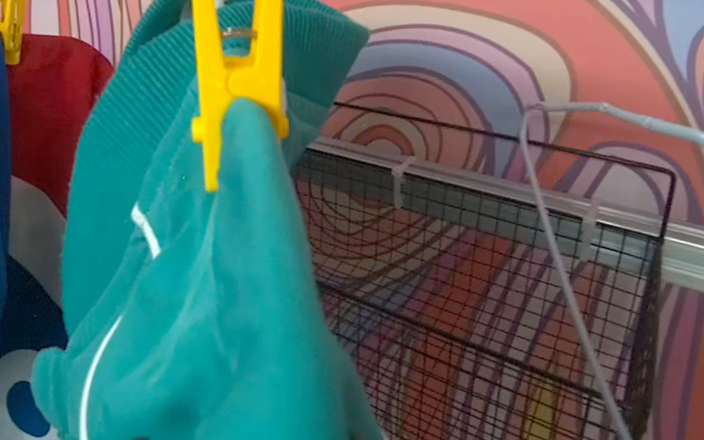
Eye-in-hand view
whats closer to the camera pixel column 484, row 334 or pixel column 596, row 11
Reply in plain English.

Pixel column 596, row 11 is in front.

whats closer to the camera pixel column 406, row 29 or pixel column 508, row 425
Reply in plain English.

Pixel column 406, row 29 is in front.

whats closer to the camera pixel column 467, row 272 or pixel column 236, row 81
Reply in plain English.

Pixel column 236, row 81 is in front.

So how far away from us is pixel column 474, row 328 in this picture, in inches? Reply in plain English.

Roughly 22.8 inches from the viewpoint.

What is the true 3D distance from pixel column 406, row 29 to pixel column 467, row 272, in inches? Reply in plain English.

About 7.9 inches apart.

